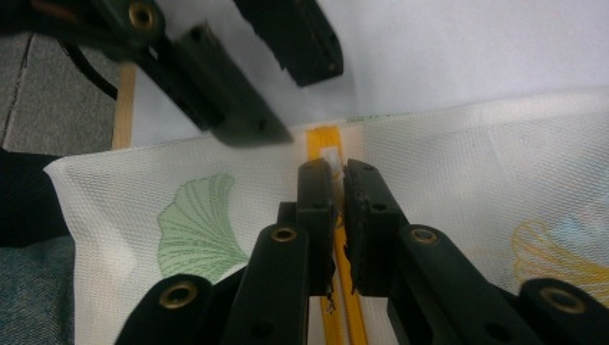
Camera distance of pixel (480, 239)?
123 mm
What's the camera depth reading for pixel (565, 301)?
52 mm
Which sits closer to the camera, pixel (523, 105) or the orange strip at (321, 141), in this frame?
the orange strip at (321, 141)
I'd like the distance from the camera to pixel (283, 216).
82 mm
